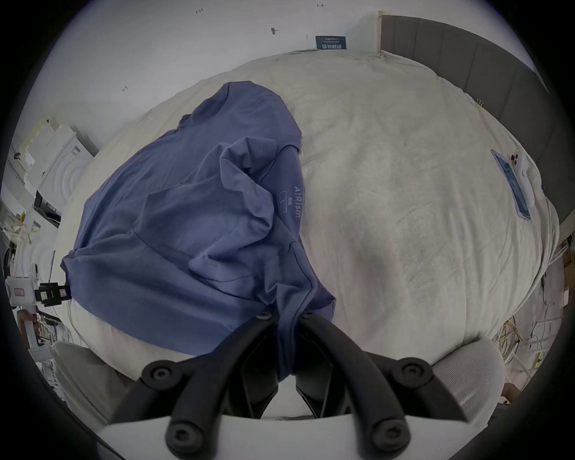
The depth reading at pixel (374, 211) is 14.1 centimeters.
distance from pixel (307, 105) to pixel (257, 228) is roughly 22.6 centimeters
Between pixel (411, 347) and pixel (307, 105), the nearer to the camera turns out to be pixel (411, 347).
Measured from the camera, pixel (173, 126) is 29.3 centimeters away.
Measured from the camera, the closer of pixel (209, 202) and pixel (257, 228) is pixel (257, 228).
